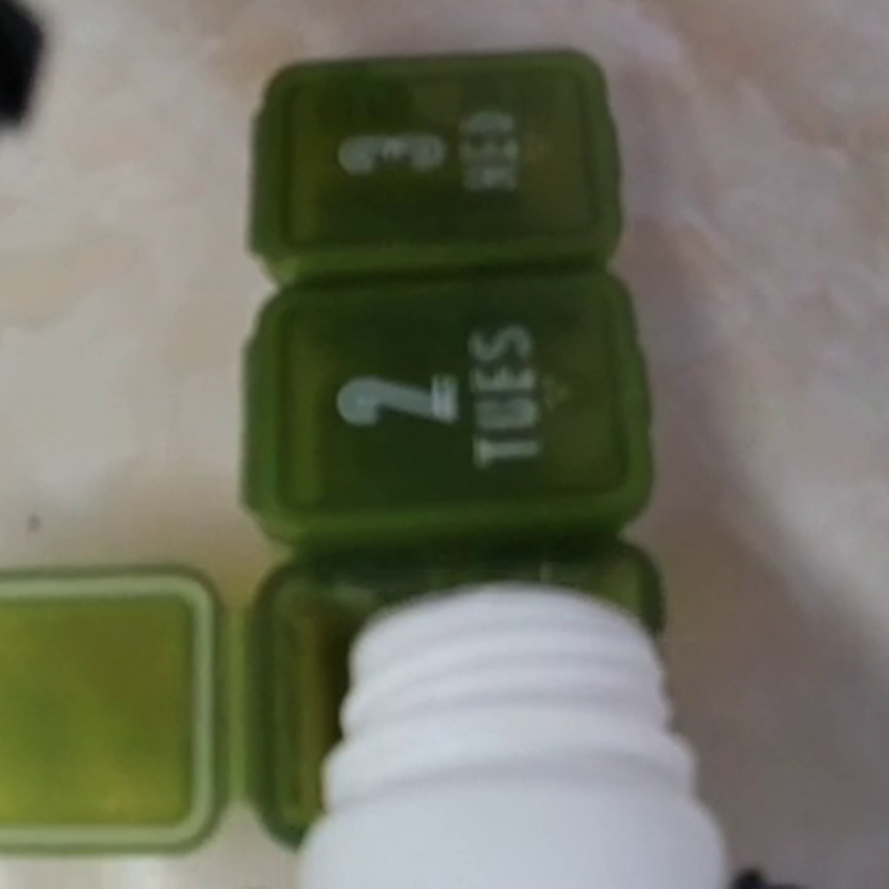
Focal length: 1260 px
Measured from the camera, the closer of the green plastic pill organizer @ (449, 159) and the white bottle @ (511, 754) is the white bottle.
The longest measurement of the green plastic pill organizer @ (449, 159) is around 4.1 cm.
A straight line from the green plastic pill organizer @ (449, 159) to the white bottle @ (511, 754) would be 7.3 cm long.
